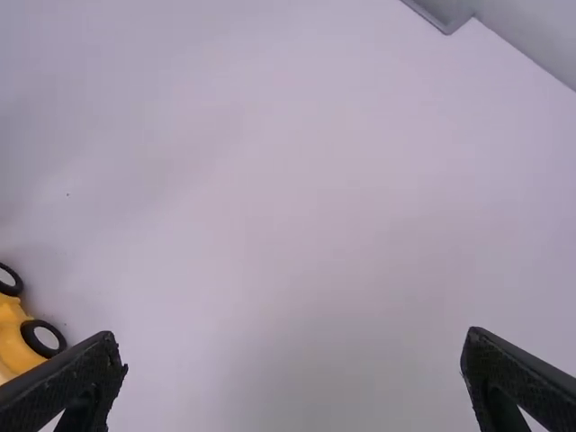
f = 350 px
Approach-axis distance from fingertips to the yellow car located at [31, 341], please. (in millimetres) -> 68 mm.
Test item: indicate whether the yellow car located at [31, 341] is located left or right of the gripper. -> Left.
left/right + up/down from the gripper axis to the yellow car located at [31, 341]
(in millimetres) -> Left by 139 mm, down by 67 mm.
